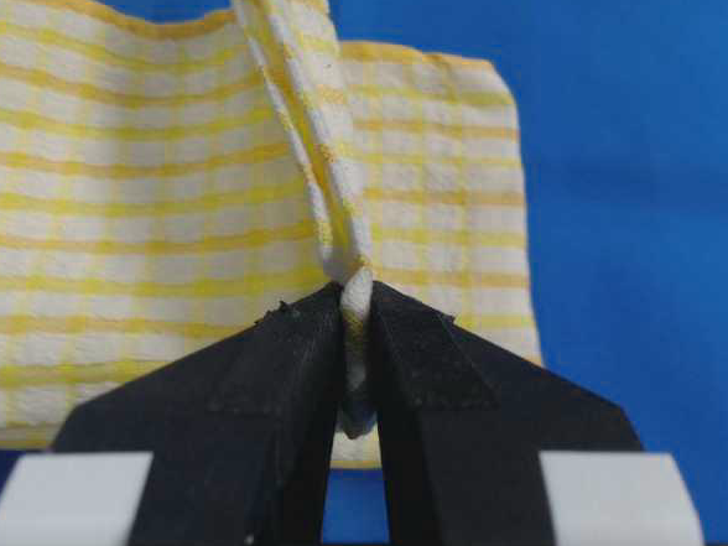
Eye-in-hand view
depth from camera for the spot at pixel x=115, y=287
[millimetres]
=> 209mm
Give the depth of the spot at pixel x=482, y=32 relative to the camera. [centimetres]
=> 26.9cm
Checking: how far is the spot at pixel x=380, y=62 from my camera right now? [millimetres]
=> 251mm
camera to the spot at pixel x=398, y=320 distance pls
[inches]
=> 4.7in
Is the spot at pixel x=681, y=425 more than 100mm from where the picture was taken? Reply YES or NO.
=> YES
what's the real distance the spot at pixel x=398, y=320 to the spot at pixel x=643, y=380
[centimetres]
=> 12.7cm
